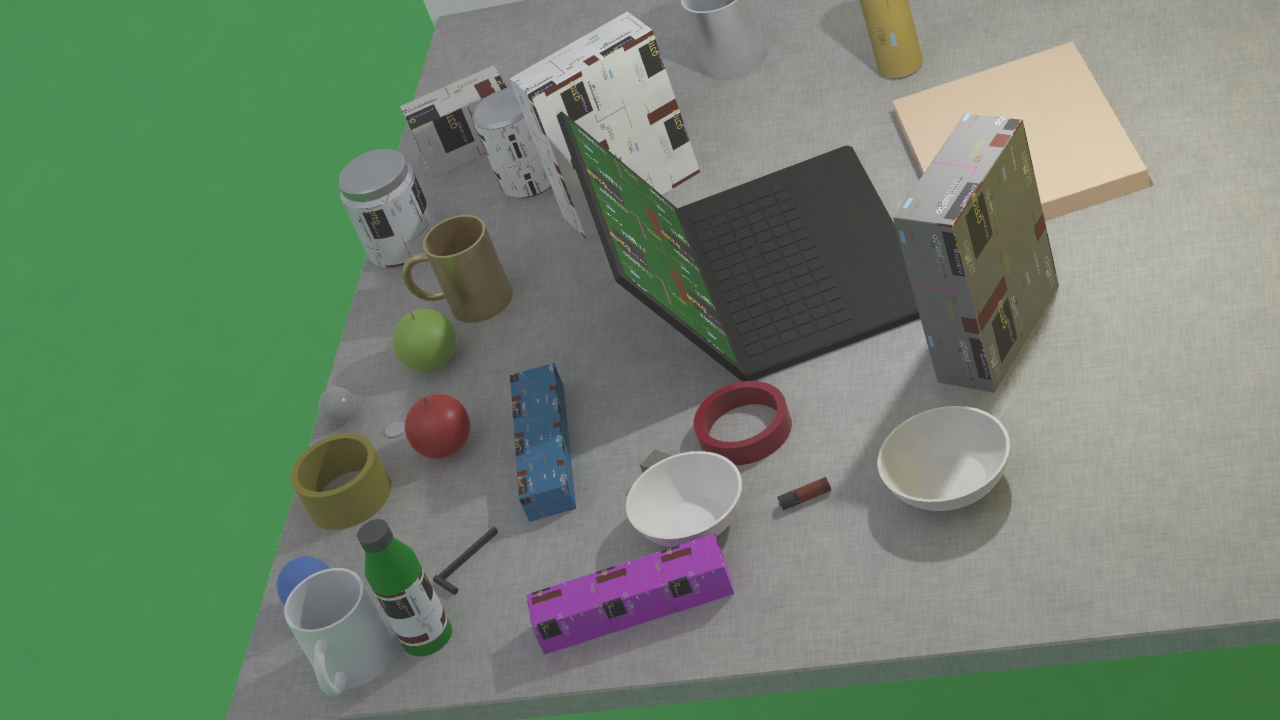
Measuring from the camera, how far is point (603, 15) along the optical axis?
113.14 inches

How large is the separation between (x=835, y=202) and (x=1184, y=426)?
52.4 centimetres

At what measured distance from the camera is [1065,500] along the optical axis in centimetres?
203.1

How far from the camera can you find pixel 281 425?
3649mm

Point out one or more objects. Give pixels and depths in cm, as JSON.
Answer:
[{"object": "box", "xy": [609, 108], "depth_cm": 245.8}, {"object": "bowl", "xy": [685, 498], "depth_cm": 216.5}]

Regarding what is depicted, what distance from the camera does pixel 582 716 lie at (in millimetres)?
3001

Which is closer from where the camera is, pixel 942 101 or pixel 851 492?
pixel 851 492

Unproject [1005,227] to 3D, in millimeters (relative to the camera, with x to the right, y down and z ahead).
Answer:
(344, -125, 2120)

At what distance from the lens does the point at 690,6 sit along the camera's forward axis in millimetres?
2681

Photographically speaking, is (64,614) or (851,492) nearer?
(851,492)

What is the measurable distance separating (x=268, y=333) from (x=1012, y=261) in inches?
77.54

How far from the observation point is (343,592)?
7.006ft

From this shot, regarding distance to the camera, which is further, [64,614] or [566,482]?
[64,614]

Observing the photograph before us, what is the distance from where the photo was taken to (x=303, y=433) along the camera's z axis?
142.43 inches

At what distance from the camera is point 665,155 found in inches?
99.45

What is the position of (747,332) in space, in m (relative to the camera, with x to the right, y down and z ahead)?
(0.110, -0.028, 2.312)

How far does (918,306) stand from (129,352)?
6.999 feet

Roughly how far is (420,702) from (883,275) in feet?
2.140
